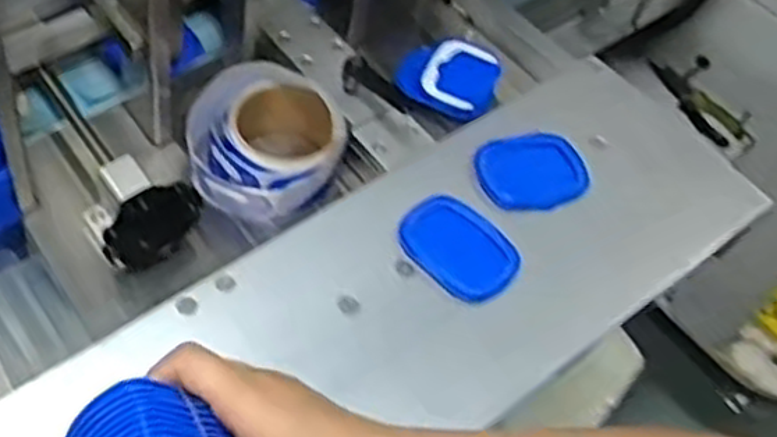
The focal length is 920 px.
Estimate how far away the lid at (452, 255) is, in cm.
64.9
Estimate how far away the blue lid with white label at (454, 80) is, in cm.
81.9
